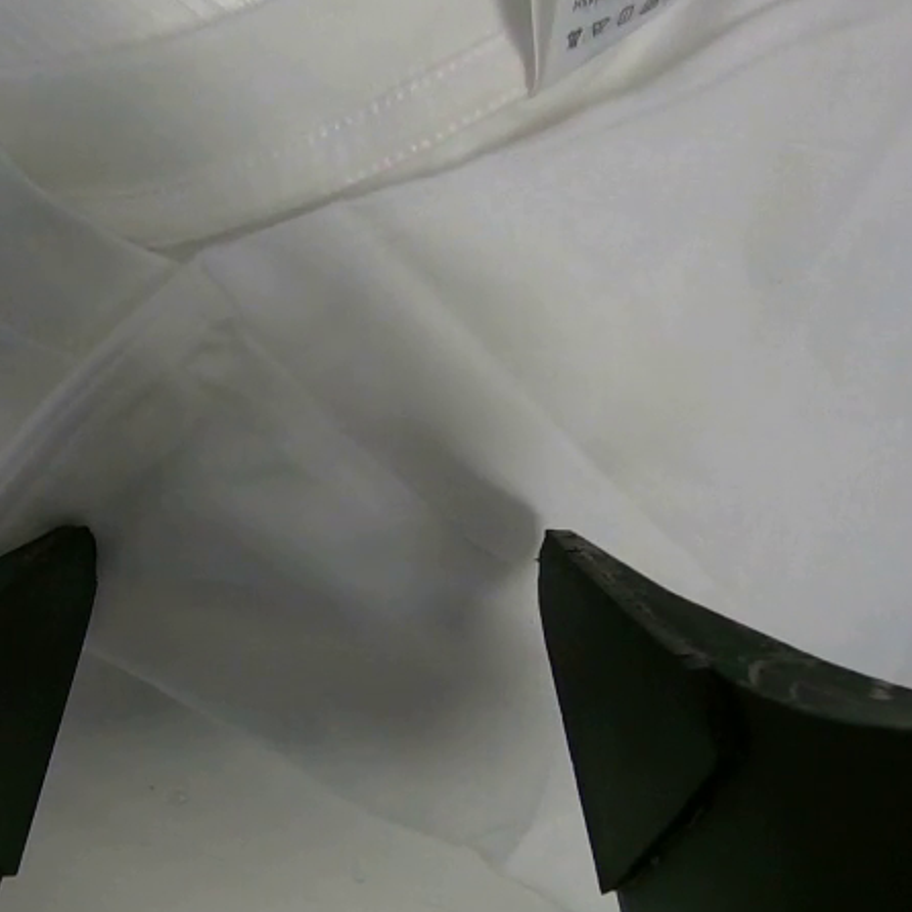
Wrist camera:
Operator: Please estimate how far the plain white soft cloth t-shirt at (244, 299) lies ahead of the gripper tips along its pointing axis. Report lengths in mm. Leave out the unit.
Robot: 26
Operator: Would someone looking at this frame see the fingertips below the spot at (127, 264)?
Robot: yes
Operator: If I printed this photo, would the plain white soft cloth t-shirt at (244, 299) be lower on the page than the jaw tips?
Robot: no
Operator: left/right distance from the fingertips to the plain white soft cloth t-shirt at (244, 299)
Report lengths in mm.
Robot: left by 11
